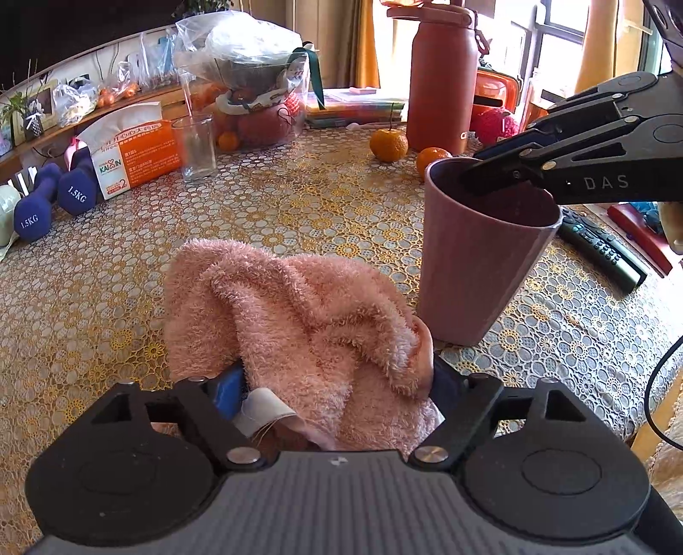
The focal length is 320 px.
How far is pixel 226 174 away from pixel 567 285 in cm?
41.1

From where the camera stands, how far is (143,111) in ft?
1.09

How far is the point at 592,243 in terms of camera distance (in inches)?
10.73

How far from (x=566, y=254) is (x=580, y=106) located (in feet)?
0.69

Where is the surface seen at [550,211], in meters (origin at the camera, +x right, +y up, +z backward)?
(0.112, 0.039, -0.138)

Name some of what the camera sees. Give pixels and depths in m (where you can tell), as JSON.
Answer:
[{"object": "fluffy pink cloth", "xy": [307, 308], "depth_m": 0.137}, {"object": "orange tissue box", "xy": [137, 158], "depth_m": 0.338}, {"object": "empty glass", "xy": [197, 147]}, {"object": "mauve cup", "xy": [474, 265], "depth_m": 0.146}, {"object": "tall red bottle", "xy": [442, 81], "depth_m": 0.368}, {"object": "remote", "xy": [606, 248], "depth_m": 0.265}]

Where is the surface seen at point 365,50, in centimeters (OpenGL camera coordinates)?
(13.1, 110.3, -120.9)

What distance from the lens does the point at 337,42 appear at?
1.28 meters

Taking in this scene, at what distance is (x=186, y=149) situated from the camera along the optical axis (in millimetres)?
334

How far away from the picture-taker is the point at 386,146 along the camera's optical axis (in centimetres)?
39.7

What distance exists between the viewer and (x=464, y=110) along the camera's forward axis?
15.67 inches

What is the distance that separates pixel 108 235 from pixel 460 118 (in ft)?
1.61

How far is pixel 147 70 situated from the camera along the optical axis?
1108mm

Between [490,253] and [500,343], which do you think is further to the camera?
[500,343]

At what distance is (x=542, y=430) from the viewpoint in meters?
0.06

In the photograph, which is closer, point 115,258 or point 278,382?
point 278,382

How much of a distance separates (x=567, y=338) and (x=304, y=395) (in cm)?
21.3

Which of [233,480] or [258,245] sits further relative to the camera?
[258,245]
